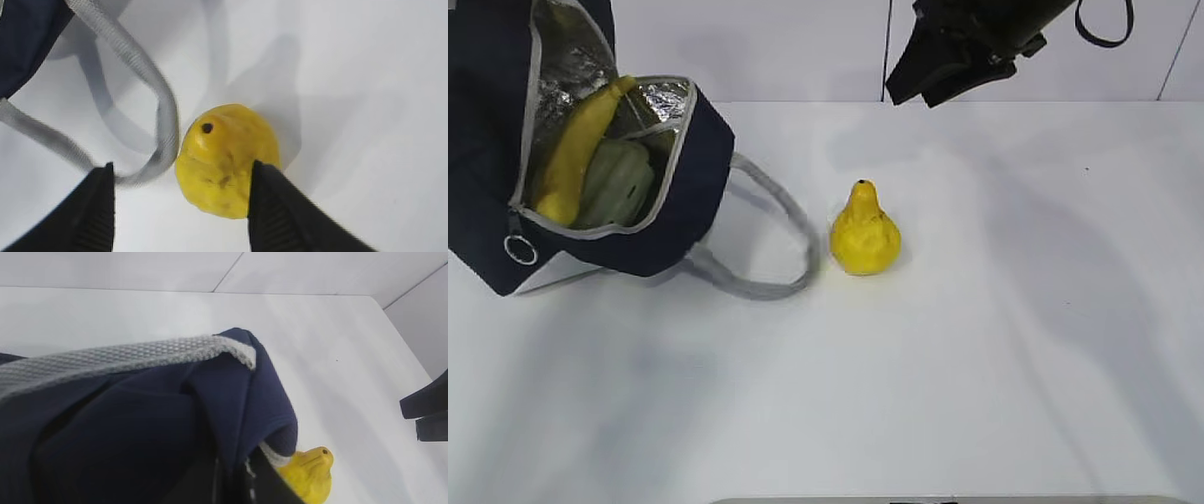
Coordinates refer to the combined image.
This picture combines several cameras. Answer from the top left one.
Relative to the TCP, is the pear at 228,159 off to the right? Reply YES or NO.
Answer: YES
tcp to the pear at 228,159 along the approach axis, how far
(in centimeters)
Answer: That'd be 10.7 cm.
